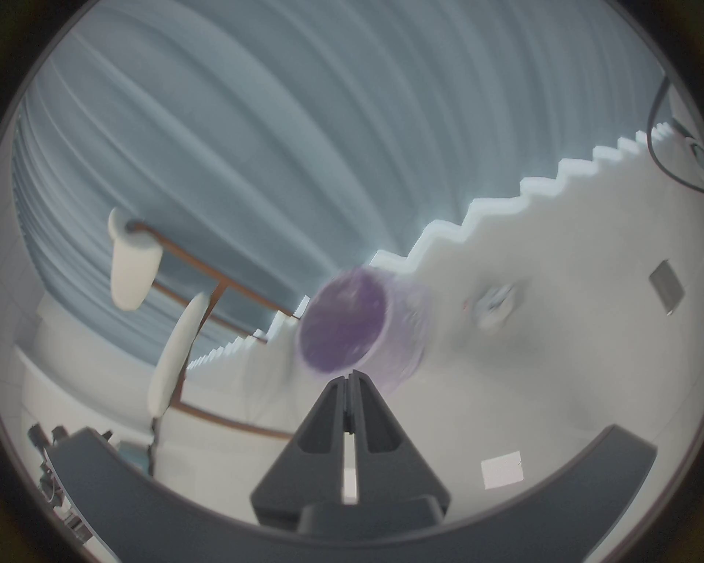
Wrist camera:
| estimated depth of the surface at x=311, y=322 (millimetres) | 446 |
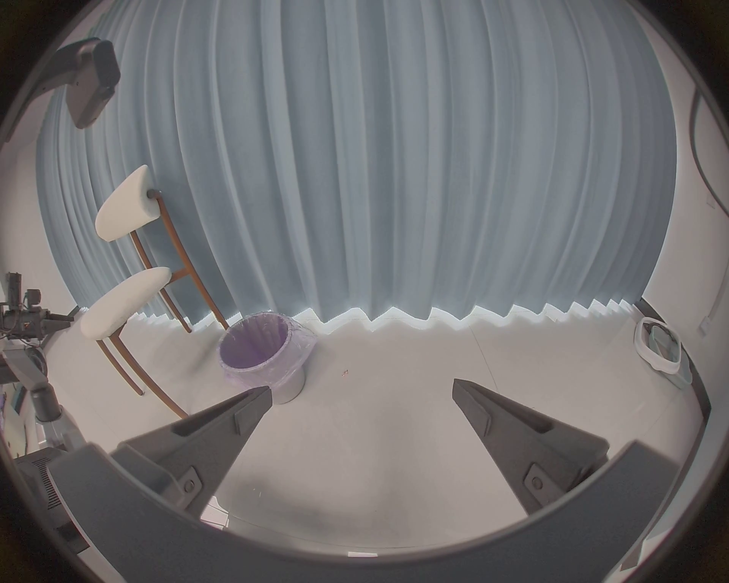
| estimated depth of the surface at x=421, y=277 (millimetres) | 733 |
